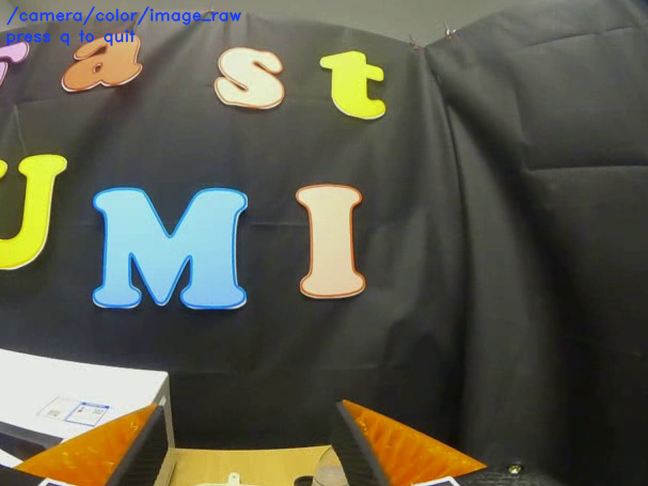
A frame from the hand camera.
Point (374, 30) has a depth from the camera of 36.6 inches.
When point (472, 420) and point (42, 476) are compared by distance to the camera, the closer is point (42, 476).
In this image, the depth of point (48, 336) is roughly 21.9 inches.
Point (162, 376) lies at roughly 19.2 inches from the camera.
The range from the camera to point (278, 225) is 30.1 inches.
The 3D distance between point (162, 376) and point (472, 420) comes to 24.4 inches.
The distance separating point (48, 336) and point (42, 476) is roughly 29.7 inches.
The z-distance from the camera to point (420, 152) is 33.9 inches.
